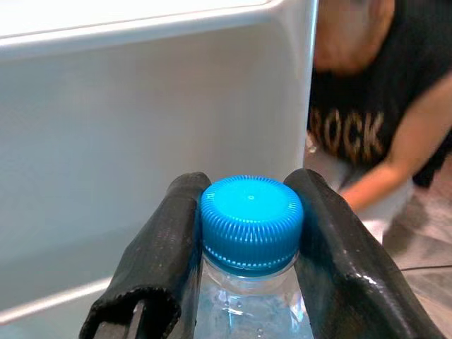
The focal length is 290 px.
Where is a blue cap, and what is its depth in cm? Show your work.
Location: (251, 215)
Opposite edges: (202, 226), (301, 226)
Span in pixels = 301 − 202 = 99 px
Actual span ≈ 2.5 cm
Depth = focal length × actual span ÷ span in pixels = 290 × 2.5 ÷ 99 = 7.3 cm
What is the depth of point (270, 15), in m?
0.15
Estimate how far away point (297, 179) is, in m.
0.09
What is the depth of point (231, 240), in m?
0.07
